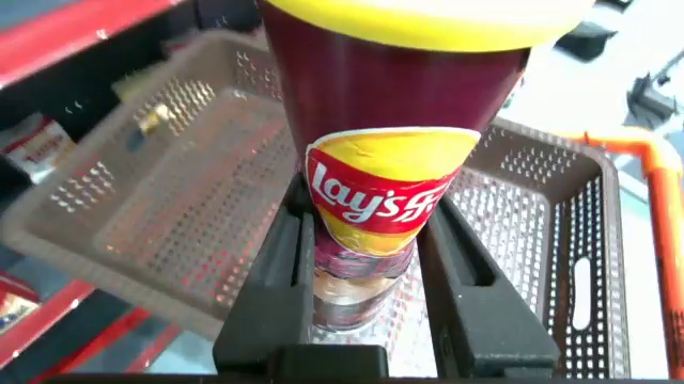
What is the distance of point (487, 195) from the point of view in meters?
0.457

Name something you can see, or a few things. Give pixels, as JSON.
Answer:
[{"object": "beige perforated cart basket", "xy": [139, 203]}, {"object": "maroon chips can", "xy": [390, 128]}]

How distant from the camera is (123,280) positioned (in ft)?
0.975

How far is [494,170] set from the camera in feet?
1.546
